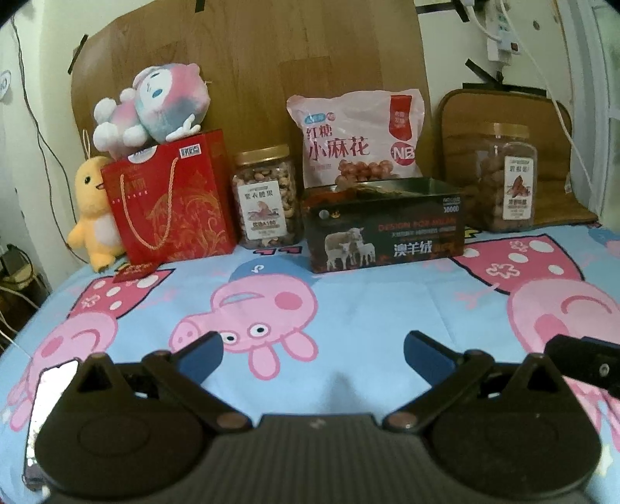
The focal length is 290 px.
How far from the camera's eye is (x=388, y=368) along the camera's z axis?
0.21 meters

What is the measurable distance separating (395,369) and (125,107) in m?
0.53

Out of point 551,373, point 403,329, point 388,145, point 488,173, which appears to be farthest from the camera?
point 388,145

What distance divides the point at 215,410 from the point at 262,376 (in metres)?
0.16

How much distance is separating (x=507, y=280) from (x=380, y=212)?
0.548 feet

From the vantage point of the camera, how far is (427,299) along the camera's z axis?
0.27 m

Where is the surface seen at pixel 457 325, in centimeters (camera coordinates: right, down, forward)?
(12.5, 5.3, 23.3)

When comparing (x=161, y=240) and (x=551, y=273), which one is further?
(x=161, y=240)

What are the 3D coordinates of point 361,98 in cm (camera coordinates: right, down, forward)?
(7.4, -28.2, 42.3)

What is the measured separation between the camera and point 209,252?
1.453 ft

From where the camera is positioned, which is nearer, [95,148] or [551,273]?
[551,273]

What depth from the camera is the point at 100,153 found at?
0.43 m

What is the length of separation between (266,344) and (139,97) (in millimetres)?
423

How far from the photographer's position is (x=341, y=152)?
1.382ft

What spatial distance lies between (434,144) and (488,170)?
0.14 meters

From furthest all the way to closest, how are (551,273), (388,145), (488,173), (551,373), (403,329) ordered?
(388,145), (488,173), (551,273), (403,329), (551,373)

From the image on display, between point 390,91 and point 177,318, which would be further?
point 390,91

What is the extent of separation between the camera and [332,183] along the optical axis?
17.29 inches

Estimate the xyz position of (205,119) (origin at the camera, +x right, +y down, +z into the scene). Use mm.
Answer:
(-205, -269, 453)

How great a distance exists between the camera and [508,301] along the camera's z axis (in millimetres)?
244

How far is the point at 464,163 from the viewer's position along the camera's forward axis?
47.0 centimetres

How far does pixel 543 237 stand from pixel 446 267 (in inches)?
8.18

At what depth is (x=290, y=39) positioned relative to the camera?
1.261 ft
